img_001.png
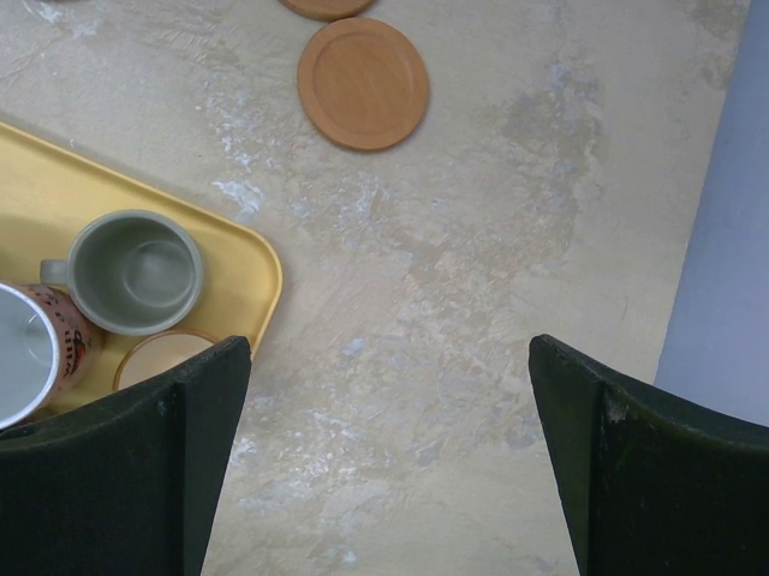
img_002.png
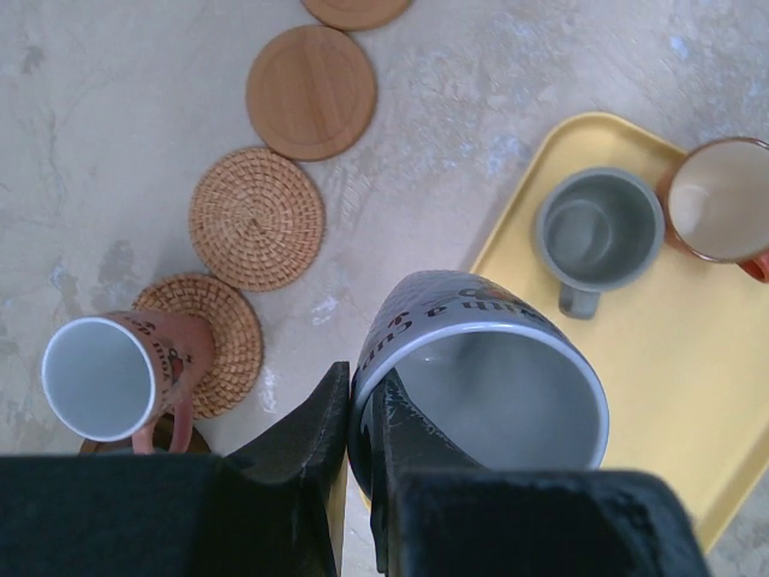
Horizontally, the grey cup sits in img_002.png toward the right.
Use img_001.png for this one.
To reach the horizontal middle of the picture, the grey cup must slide right.
